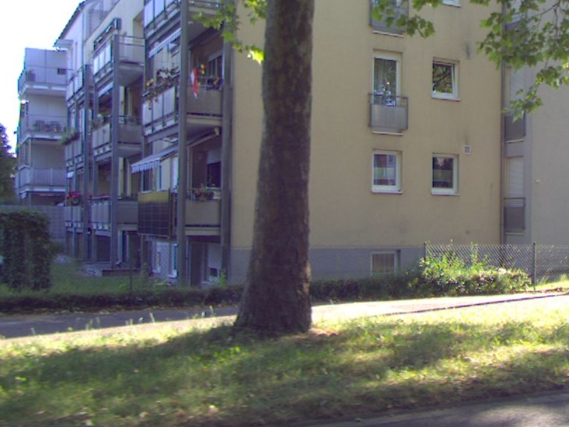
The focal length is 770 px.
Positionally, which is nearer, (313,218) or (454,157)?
(313,218)

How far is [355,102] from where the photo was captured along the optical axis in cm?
2118

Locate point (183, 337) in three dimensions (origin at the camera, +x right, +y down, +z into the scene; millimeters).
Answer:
(-997, 1198, 7890)

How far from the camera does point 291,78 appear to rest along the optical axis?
784 centimetres

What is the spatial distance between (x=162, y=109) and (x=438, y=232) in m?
8.51

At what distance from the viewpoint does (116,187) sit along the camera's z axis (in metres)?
33.4

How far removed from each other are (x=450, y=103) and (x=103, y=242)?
17.3 m

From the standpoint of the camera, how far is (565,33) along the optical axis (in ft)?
33.7

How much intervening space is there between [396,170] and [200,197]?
5693 mm

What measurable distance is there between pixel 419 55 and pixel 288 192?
15175 millimetres

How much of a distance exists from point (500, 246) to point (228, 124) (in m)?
9.26

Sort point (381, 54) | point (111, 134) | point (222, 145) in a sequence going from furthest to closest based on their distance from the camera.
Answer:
point (111, 134) > point (381, 54) > point (222, 145)

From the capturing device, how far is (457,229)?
74.0 feet

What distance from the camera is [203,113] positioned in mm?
19856

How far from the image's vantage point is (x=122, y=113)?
2795cm

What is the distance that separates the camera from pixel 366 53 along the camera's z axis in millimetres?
21337

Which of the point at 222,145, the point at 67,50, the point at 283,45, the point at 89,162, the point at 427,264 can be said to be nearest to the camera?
the point at 283,45

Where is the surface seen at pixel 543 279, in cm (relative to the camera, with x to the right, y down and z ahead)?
(672, 165, 1922)

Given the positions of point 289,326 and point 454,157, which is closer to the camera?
point 289,326

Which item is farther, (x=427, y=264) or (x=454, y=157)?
(x=454, y=157)

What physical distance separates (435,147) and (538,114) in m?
3.26

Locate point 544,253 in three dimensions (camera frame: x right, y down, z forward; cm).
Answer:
(782, 114, 2225)

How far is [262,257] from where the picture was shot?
802 centimetres
